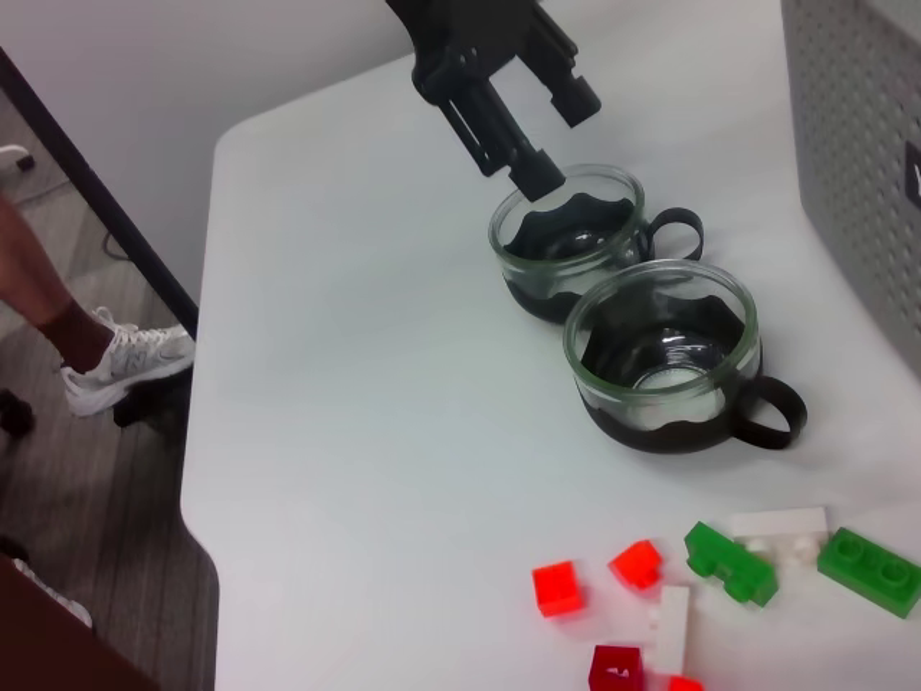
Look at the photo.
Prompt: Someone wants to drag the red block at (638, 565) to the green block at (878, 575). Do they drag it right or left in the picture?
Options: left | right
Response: right

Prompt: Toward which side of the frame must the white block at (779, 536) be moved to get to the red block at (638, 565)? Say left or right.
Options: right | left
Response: left

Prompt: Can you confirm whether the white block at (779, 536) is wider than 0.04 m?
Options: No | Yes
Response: No

